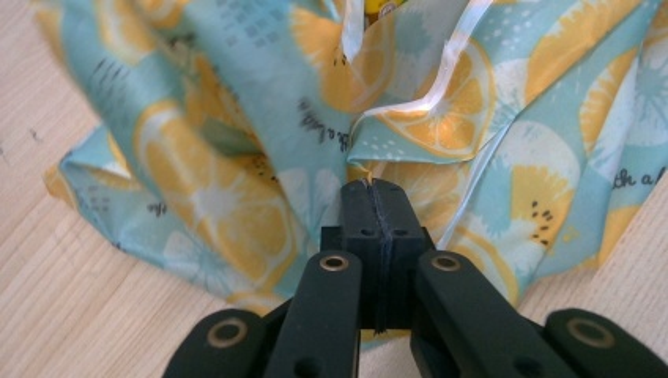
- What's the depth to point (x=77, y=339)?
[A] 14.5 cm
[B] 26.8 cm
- A
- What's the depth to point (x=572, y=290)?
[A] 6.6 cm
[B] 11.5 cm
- B
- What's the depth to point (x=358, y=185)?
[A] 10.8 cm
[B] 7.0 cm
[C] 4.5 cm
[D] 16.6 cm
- A
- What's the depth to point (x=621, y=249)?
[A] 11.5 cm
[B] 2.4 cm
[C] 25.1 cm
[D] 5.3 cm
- A
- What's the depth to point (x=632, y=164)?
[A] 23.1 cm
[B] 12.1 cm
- B
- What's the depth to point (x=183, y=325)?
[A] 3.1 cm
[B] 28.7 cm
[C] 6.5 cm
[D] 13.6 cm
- D
